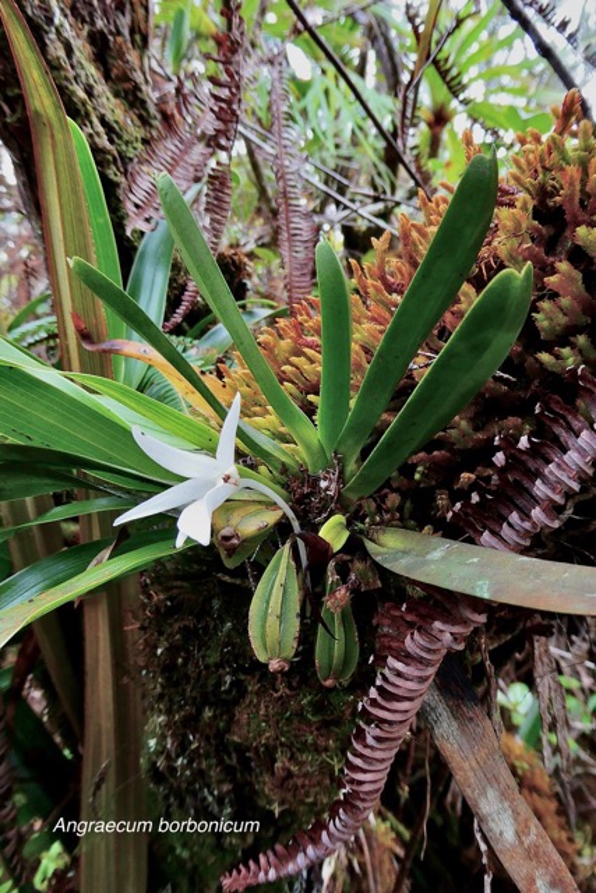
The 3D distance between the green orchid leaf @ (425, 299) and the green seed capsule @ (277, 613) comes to 8.3 cm.
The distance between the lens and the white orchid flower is 14.2 cm.
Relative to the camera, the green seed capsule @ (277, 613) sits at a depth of 15.5 cm.
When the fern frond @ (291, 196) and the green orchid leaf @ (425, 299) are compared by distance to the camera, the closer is the green orchid leaf.
